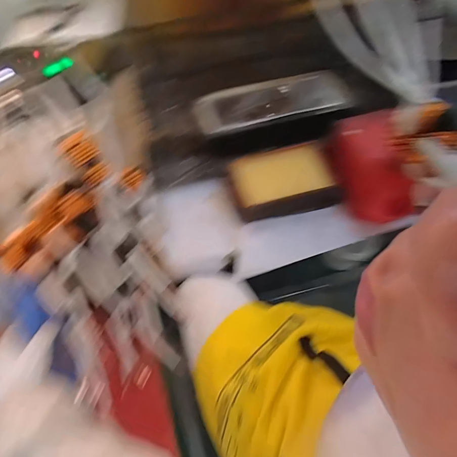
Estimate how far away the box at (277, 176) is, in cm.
68.1
